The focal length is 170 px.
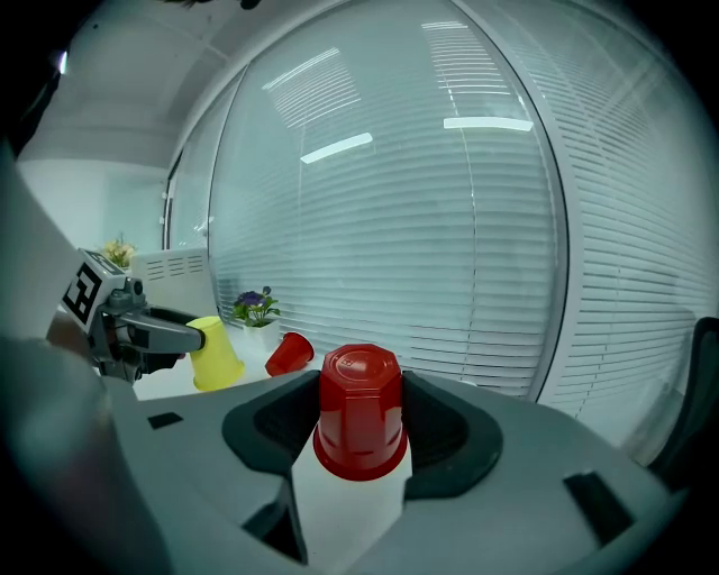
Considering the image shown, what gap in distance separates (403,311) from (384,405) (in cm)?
24.7

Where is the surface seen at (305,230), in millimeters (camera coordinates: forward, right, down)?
(380, -132, -136)

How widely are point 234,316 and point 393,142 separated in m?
0.521

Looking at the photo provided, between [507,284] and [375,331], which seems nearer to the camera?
[507,284]

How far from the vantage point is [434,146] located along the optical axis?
0.243 metres

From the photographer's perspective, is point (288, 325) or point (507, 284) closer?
point (507, 284)

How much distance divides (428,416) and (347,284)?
0.303 metres

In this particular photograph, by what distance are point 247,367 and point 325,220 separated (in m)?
0.355

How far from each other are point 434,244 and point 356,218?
15.8cm

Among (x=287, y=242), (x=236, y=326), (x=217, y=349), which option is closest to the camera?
(x=217, y=349)

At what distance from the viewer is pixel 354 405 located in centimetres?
7.3

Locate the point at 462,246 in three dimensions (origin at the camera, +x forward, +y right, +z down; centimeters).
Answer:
(25.6, 17.0, -7.0)

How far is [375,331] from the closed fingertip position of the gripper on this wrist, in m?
0.242

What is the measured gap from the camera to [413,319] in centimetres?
30.8

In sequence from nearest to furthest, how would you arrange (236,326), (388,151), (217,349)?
1. (217,349)
2. (388,151)
3. (236,326)

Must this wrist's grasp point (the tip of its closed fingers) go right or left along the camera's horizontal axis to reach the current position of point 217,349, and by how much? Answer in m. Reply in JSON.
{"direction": "left", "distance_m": 0.161}

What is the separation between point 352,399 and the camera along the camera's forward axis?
0.242ft

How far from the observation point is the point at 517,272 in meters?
0.222

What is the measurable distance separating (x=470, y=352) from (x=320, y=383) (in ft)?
0.976

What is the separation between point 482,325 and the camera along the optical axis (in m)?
0.258

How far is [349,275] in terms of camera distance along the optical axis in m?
0.349

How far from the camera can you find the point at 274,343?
0.389m

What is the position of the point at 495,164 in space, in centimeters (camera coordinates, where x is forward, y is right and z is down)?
(20.5, 23.1, -21.2)

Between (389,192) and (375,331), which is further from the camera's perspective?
(375,331)

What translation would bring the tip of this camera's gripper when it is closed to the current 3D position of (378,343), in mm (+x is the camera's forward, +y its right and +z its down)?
(238, 43, 62)

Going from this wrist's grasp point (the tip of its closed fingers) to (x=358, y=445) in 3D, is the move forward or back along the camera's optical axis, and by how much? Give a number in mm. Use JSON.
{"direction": "back", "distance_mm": 35}

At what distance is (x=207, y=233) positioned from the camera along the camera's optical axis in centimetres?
56.8
